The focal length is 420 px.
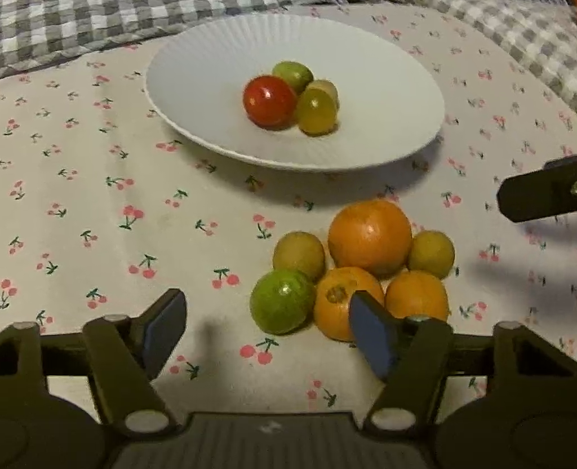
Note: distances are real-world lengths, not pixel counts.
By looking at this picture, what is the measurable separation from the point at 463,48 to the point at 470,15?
0.255 feet

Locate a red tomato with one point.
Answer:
(269, 100)

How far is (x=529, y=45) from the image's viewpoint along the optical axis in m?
0.373

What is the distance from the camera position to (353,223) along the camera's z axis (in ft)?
0.669

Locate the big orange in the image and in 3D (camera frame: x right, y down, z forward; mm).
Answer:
(370, 236), at (40, 1, 201)

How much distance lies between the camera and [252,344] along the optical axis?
19.1cm

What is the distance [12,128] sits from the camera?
27.3 cm

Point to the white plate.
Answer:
[388,90]

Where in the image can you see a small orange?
(342,301)

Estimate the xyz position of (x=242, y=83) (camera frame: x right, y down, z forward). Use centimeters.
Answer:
(-3.6, -11.8, 31.4)

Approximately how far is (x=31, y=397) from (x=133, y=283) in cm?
15.0

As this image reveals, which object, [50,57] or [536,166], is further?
[50,57]

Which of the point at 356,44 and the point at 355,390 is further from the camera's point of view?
the point at 356,44

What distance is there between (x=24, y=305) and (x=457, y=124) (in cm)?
33.7

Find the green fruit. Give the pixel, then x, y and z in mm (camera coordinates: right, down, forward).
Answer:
(282,300), at (-2, 29, 181)

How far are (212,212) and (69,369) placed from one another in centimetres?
16.3

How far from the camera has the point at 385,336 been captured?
108 millimetres

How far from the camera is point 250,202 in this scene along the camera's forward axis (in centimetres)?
25.2

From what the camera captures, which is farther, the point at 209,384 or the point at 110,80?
the point at 110,80

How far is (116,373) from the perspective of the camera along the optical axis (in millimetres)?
75

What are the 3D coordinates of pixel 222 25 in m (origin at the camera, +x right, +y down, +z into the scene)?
(-0.056, -0.179, 0.325)

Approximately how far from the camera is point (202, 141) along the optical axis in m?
0.215
